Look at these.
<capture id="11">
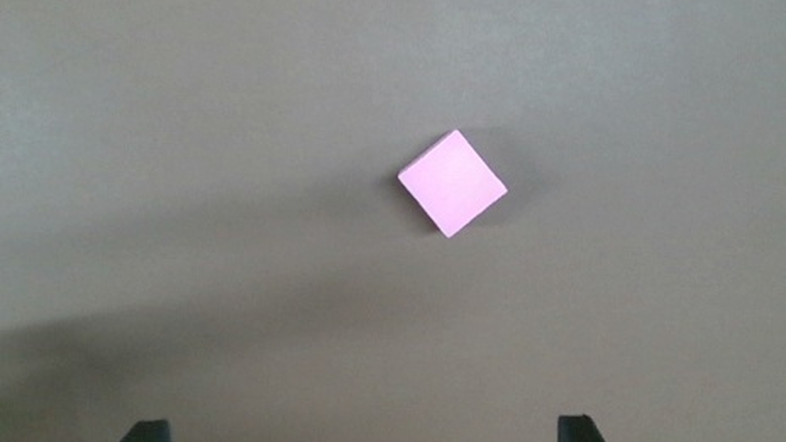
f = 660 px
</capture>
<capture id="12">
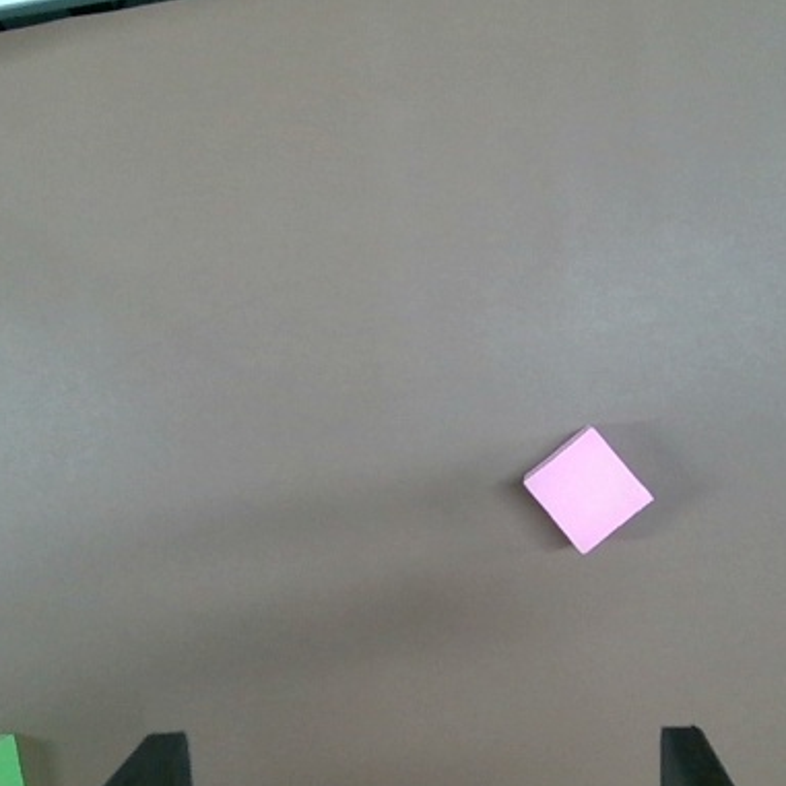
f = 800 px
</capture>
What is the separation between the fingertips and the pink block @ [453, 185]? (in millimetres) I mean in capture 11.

approx. 350 mm

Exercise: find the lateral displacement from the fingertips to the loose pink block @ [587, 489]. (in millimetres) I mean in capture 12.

83 mm right

